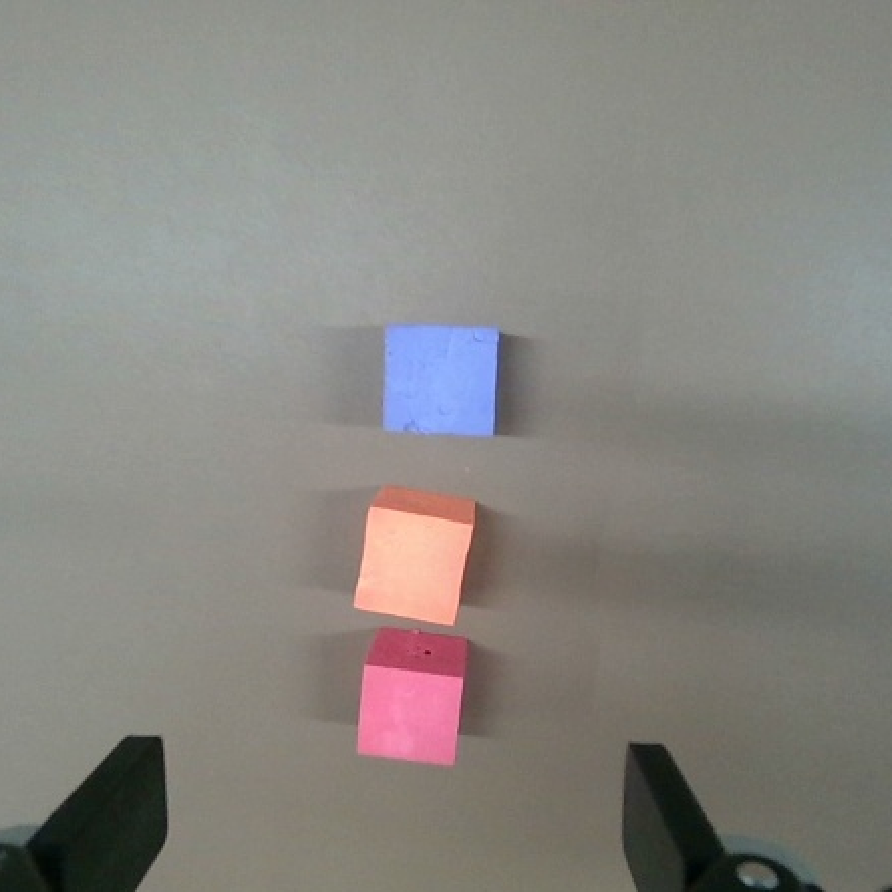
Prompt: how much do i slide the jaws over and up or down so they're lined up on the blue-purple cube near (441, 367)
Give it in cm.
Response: Right by 0.8 centimetres / up by 10.7 centimetres.

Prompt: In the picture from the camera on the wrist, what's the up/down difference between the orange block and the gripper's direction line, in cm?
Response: Up by 1.4 centimetres.

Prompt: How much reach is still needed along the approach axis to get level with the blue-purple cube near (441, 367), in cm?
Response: 27.3 centimetres.

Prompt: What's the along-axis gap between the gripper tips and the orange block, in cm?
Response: 28.8 centimetres.

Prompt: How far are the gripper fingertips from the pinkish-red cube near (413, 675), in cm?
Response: 30.5 centimetres.

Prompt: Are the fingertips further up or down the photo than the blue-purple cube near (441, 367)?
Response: Down.

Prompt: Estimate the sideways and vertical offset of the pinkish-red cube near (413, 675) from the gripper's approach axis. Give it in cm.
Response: Left by 0.9 centimetres / down by 7.3 centimetres.

